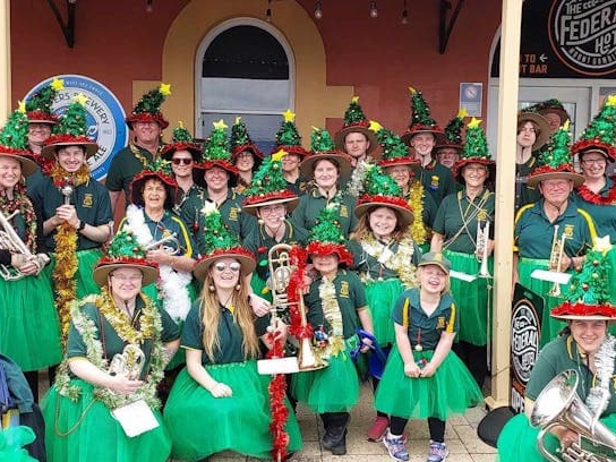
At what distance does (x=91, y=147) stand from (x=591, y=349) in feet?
13.7

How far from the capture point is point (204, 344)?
4650 millimetres

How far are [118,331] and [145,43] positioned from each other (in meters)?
4.80

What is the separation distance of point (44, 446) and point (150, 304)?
1.04m

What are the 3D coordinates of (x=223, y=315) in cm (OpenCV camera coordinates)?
(-55, 55, 471)

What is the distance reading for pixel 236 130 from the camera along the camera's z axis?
7074mm

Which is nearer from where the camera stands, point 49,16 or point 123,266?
point 123,266

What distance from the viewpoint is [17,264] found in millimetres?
5110

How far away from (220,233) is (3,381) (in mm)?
1565

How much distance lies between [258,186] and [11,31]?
4454 mm

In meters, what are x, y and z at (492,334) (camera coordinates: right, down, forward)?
(1.50, 0.85, 5.88)

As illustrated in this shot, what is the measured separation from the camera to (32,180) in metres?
5.65

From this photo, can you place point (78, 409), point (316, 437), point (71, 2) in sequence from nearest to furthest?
point (78, 409)
point (316, 437)
point (71, 2)

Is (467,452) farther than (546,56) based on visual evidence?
No

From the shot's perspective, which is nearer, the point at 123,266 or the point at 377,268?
the point at 123,266

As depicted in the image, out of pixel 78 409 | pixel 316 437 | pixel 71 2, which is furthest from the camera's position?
pixel 71 2

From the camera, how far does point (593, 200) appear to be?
5775mm

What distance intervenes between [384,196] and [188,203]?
5.44 ft

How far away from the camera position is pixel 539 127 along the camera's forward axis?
267 inches

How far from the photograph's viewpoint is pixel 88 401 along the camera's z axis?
169 inches

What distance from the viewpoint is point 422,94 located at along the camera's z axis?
333 inches

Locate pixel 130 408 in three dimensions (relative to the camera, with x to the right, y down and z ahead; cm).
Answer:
(-105, 105, 425)

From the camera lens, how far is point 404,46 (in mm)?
8444
